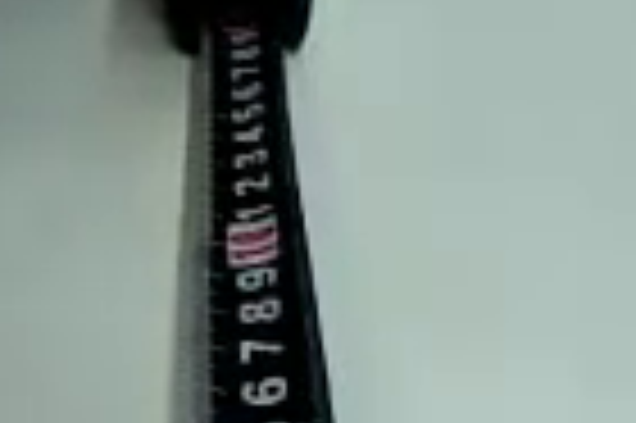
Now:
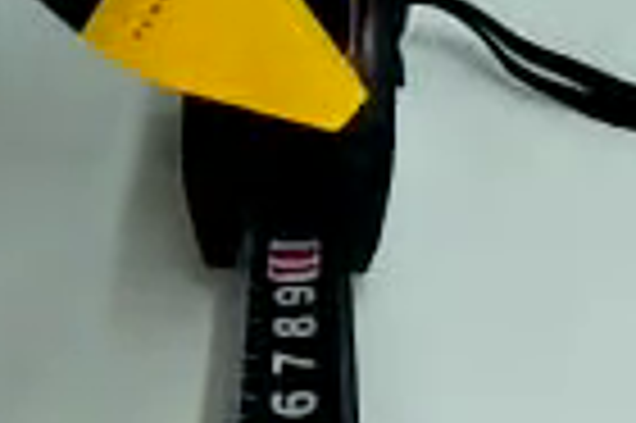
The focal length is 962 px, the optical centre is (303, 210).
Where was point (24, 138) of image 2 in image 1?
out of view
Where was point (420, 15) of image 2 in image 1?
out of view
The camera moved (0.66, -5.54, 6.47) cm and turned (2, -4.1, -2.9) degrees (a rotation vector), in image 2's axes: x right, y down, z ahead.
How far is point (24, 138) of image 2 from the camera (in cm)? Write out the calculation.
In image 1: out of view, so can't triangulate
Depth by eye ≈ 25.8 cm
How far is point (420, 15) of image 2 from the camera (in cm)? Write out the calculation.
In image 1: out of view, so can't triangulate
Depth by eye ≈ 30.6 cm
